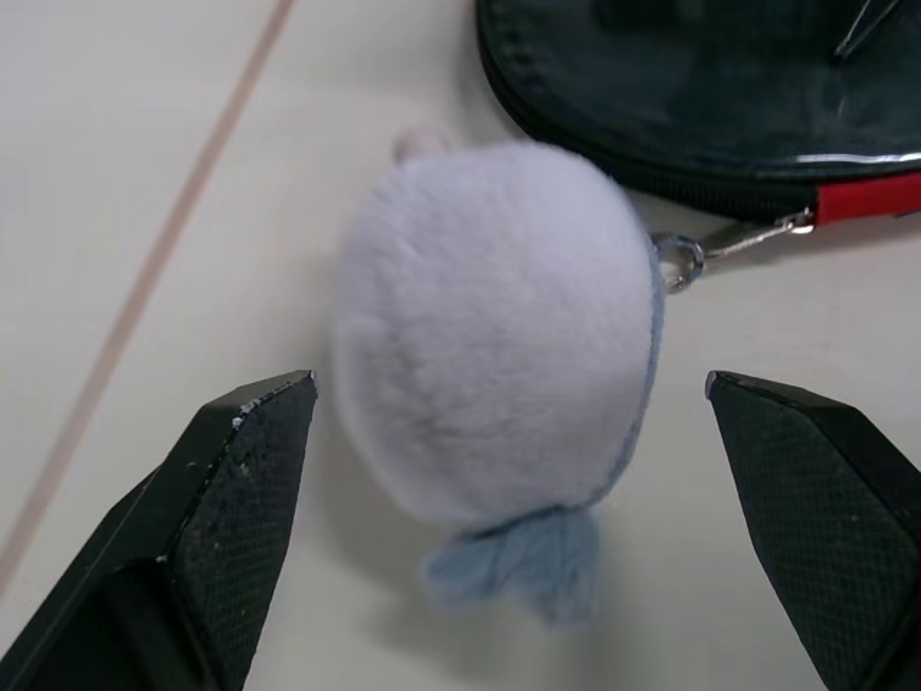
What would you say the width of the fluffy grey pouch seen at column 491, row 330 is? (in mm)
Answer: 58 mm or so.
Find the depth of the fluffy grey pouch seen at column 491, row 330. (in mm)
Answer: Somewhere near 95 mm.
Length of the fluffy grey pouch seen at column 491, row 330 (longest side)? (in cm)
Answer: 9.1 cm, roughly.
